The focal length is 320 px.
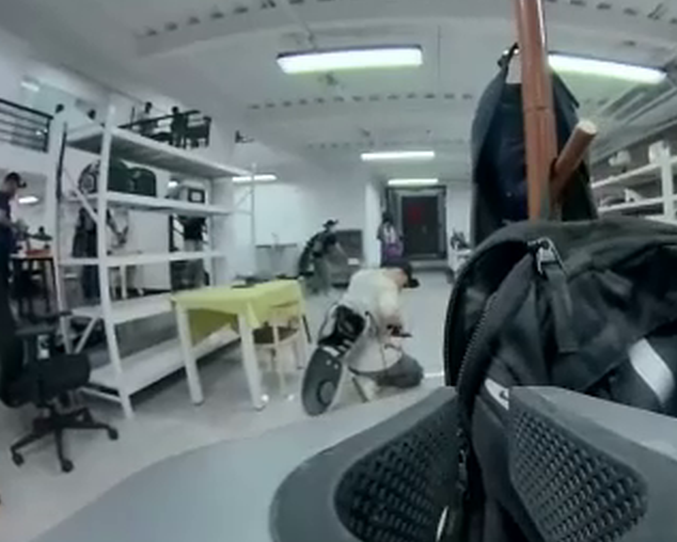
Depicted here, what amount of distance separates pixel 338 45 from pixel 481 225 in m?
2.785

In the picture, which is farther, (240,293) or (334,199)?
(334,199)

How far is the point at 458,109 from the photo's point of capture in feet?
11.837

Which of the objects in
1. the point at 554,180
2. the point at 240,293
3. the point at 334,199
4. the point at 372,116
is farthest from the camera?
the point at 334,199

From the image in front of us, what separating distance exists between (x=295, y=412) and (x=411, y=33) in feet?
9.930

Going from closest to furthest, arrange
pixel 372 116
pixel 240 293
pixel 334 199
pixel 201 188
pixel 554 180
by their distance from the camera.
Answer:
pixel 554 180, pixel 240 293, pixel 201 188, pixel 372 116, pixel 334 199

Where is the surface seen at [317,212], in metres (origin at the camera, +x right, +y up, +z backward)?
(-0.331, 0.853, -4.918)

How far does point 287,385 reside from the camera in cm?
264.4

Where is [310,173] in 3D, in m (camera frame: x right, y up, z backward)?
(-0.453, 1.411, -4.857)

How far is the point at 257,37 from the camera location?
2.408m

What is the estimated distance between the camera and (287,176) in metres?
4.921

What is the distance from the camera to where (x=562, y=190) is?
242 millimetres

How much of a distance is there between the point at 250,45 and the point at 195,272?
2.479 metres

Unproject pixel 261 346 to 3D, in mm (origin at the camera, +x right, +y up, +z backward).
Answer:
(-562, -540, -2474)

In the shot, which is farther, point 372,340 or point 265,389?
point 265,389

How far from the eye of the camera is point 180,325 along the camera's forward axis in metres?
2.356

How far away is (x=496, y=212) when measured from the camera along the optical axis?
312mm

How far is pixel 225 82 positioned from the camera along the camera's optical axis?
3424 millimetres

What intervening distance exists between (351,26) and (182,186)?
6.613ft

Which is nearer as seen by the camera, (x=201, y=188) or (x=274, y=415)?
(x=274, y=415)

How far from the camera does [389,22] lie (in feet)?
6.611

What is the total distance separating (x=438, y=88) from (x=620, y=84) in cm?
213.7

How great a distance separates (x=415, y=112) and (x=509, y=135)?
401.4 cm
